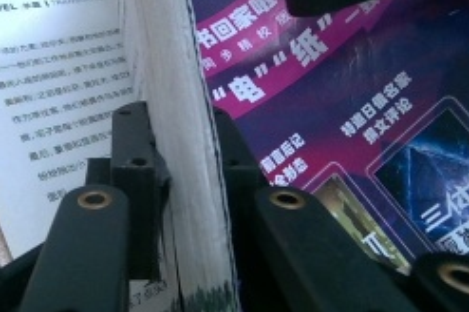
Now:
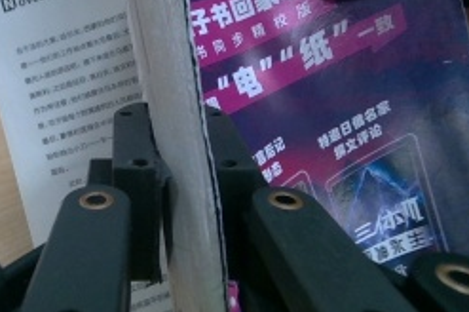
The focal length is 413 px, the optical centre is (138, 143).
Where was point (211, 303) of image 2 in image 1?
moved
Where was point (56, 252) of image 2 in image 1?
on the gripper
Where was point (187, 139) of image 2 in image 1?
moved
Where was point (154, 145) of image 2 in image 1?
on the gripper
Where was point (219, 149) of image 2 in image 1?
on the gripper
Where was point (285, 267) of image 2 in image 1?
on the gripper
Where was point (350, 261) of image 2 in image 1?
on the gripper
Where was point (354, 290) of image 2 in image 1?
on the gripper
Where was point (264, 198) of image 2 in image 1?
on the gripper
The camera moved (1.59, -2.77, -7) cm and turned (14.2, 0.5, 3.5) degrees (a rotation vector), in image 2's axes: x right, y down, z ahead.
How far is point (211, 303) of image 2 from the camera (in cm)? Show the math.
In image 1: it moved, so can't triangulate
Estimated depth ~ 7.5 cm
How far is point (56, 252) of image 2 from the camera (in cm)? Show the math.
In image 1: it moves with the camera, so can't triangulate
Estimated depth ~ 6.2 cm
